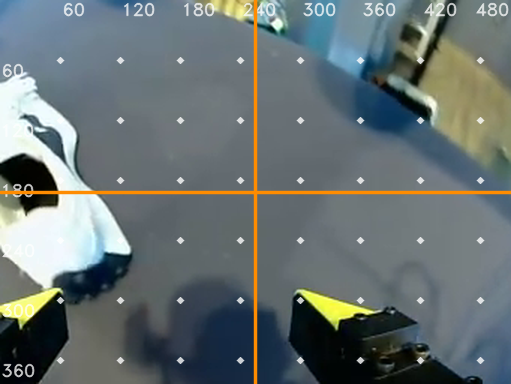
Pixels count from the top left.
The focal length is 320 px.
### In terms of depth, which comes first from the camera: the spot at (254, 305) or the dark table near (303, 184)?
the spot at (254, 305)

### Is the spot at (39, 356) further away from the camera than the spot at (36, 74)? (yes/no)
no

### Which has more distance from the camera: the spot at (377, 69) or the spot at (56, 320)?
the spot at (377, 69)

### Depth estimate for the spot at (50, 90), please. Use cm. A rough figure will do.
34 centimetres

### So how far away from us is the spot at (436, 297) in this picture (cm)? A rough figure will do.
27 centimetres

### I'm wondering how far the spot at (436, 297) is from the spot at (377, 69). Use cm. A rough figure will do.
69 centimetres

